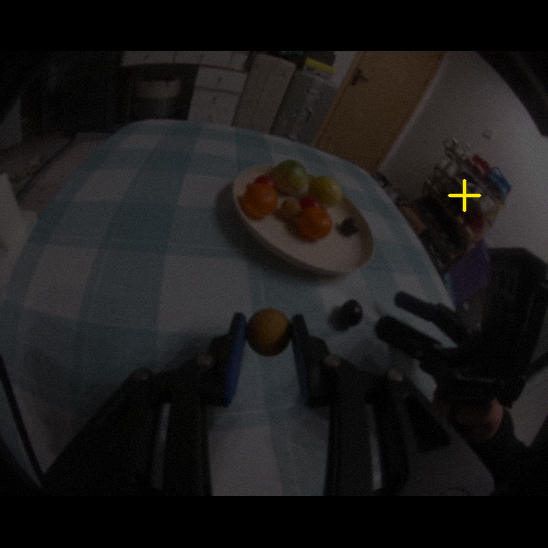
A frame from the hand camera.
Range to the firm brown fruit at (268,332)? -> Roughly 11.3 cm.
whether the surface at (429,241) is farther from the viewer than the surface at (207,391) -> Yep.
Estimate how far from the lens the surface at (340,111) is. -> Roughly 162.4 cm.
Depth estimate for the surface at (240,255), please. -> Roughly 20.8 cm.
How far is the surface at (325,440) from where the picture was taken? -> Roughly 12.3 cm.
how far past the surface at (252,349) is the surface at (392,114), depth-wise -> Roughly 145.6 cm.
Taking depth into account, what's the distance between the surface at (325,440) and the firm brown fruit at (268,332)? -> Roughly 11.5 cm.
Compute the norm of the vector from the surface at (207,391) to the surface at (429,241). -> Roughly 188.7 cm.
